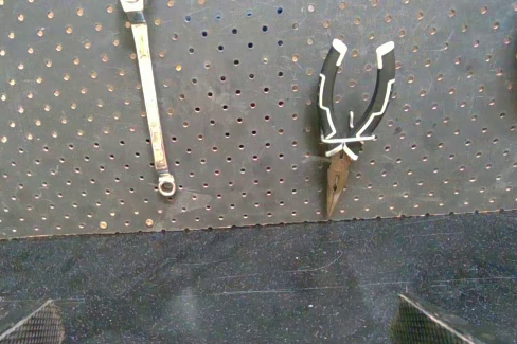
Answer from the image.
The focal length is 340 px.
Q1. Please report the left/right offset of the pliers at pixel (327, 103) from the gripper.
A1. 7.9 cm to the right

Q2. Report the pliers at pixel (327, 103)'s offset above or below the gripper's aim line in the tool frame.
A2. 1.2 cm up

Q3. Fingertips to the wrench at pixel (152, 95), what's the distance?
A3. 25.8 cm

Q4. The pliers at pixel (327, 103): still ahead of the fingertips after they advance 37 cm in the direction they face?
A4. no

